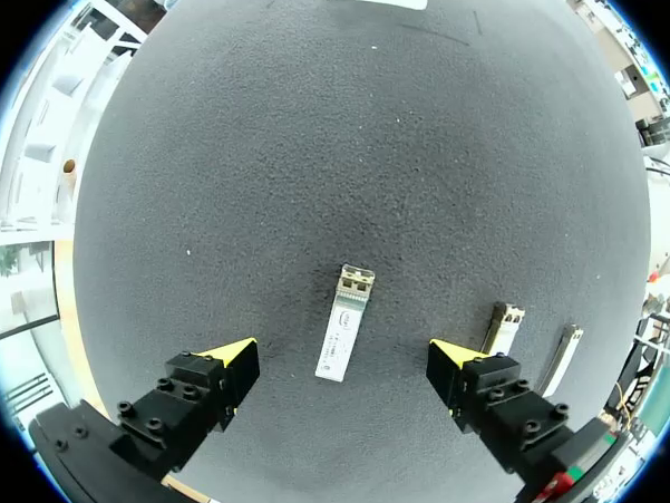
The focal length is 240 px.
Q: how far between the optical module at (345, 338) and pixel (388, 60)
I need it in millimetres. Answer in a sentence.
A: In the real scene, the optical module at (345, 338) and pixel (388, 60) are separated by 153 millimetres, point to point.
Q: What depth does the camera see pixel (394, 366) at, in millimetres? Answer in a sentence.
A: From where the picture was taken, pixel (394, 366) is about 108 millimetres away.
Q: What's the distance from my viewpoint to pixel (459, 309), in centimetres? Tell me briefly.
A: The z-distance from the camera to pixel (459, 309) is 10.4 centimetres.
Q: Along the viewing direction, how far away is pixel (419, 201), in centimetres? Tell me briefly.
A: Pixel (419, 201) is at a depth of 10.3 centimetres.
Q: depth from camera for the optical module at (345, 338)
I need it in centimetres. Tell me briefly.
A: The depth of the optical module at (345, 338) is 10.2 centimetres.
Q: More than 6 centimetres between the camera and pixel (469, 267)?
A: Yes.
